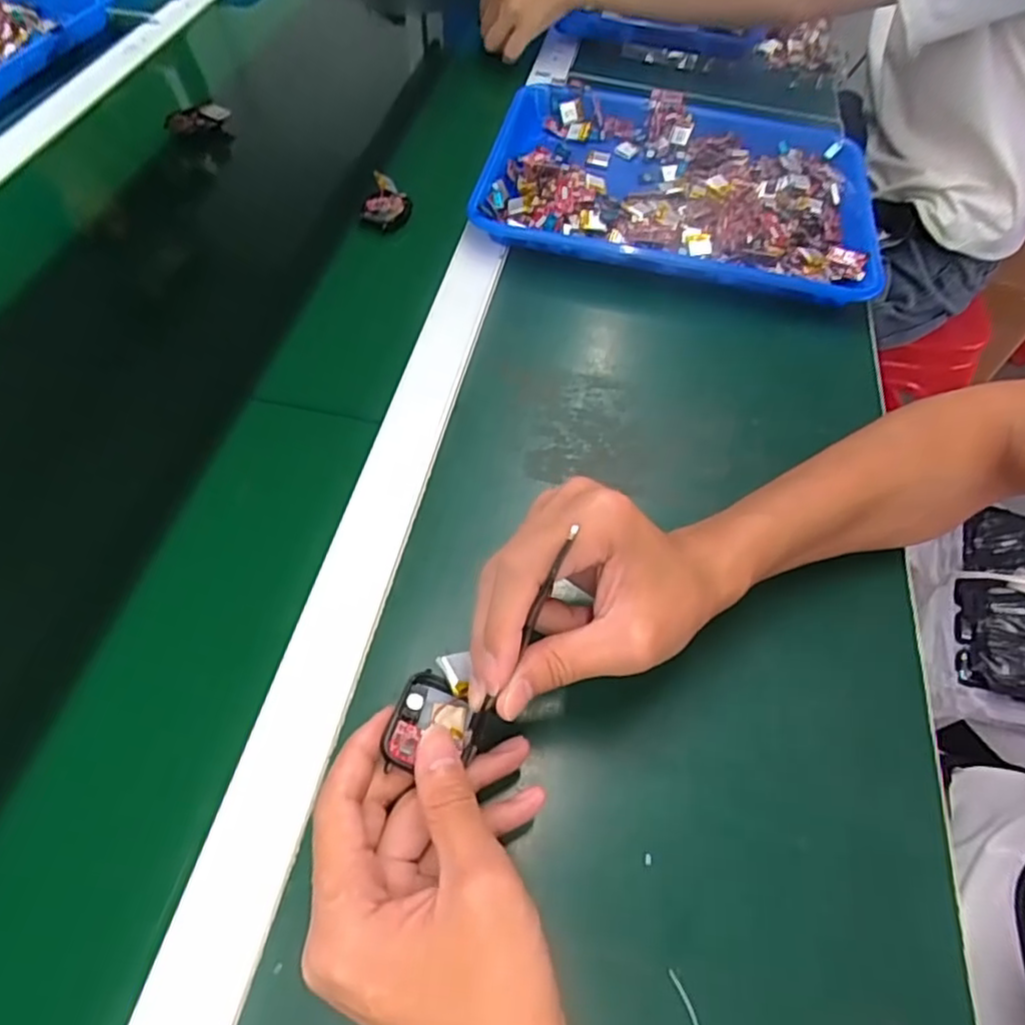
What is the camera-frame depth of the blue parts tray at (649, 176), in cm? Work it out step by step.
Opposite edges: (474, 186), (883, 265)
Physical size across the line of sight ~ 38.1 cm
Size in the image = sqrt((883 - 474)**2 + (265 - 186)**2) = 417 px
Focal length ~ 640 px
Depth = focal length * physical size / size in the image = 640 * 38.1 / 417 = 58.5 cm
